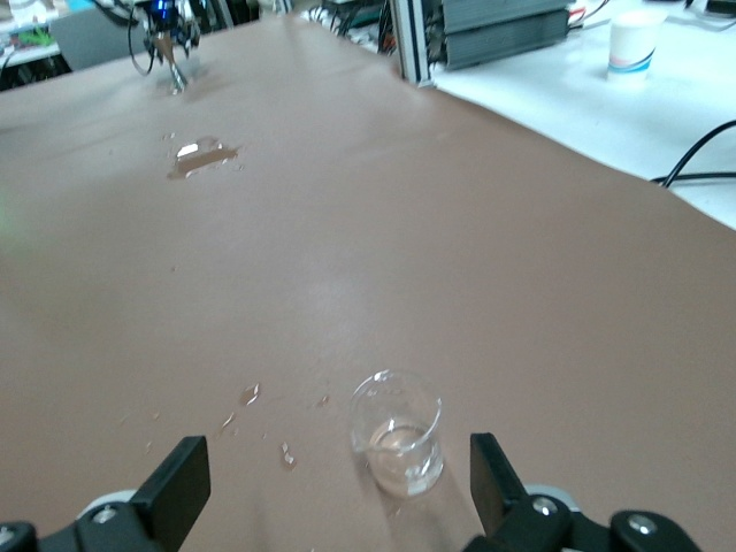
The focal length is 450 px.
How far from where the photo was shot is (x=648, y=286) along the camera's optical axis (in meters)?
0.345

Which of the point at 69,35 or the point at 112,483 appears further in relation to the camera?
the point at 69,35

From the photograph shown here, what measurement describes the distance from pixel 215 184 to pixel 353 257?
300mm

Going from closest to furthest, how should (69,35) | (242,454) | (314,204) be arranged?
(242,454)
(314,204)
(69,35)

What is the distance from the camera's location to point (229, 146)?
2.425ft

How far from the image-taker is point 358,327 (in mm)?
372

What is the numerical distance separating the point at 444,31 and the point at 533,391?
2.440ft

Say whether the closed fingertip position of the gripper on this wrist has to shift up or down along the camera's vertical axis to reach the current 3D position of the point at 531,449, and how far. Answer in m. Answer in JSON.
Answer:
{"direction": "down", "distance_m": 0.044}

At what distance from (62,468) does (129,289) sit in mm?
205

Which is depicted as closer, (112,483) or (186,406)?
(112,483)

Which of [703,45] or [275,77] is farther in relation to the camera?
[275,77]

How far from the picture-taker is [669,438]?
10.11 inches

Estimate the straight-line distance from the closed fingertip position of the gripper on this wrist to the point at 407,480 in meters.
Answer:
0.124

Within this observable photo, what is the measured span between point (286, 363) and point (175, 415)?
9.1 cm

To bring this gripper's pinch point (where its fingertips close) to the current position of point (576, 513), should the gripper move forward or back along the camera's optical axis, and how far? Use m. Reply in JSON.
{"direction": "back", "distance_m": 0.061}

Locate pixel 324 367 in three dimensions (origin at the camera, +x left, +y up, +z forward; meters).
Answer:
(0.036, -0.070, 0.345)

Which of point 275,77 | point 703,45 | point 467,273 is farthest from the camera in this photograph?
point 275,77

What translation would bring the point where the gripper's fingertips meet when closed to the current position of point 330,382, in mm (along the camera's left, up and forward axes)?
(19, -19, 170)

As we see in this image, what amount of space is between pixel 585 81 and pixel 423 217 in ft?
1.441

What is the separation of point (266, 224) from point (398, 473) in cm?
34.3

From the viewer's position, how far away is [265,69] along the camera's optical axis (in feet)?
3.562

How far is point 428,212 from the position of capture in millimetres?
480

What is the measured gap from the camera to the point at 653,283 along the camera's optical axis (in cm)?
34.6

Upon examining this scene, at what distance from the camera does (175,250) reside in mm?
519

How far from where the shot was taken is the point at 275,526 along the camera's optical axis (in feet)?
0.857

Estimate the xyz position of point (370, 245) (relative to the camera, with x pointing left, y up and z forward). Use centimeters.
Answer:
(0.0, 3.3, 45.6)

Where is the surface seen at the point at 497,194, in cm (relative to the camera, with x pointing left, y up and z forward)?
(-13.8, 9.0, 48.3)
